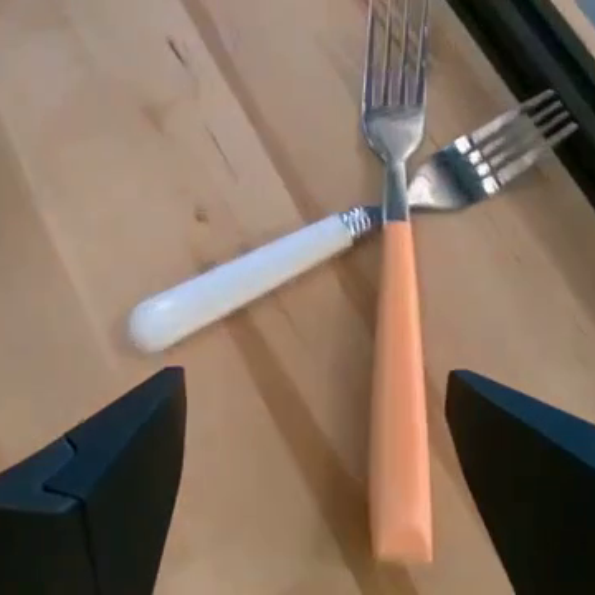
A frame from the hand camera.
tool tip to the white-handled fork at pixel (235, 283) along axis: 83 mm
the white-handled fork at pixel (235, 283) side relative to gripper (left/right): Left
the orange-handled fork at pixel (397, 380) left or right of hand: Right
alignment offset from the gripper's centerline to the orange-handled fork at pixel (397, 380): Right: 28 mm, then down: 30 mm
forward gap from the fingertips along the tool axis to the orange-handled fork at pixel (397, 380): 58 mm
